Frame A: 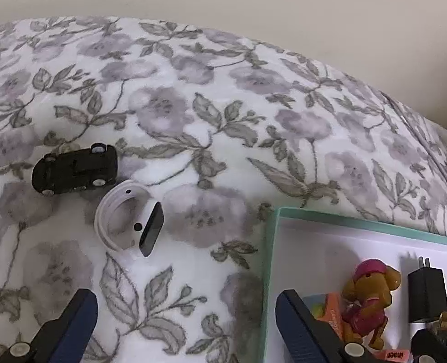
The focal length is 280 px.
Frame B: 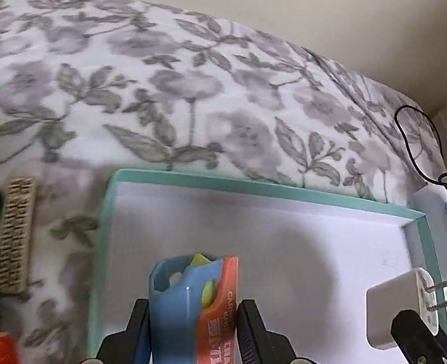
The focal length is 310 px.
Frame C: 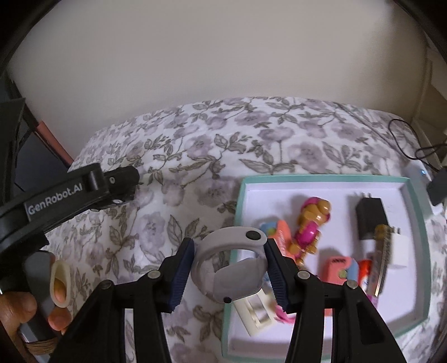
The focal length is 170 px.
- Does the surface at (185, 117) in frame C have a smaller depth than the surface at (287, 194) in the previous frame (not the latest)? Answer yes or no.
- No.
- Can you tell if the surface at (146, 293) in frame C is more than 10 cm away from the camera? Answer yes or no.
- No.
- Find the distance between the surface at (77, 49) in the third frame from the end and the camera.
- 31.1 cm.
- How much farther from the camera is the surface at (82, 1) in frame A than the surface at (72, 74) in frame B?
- 9.4 cm.
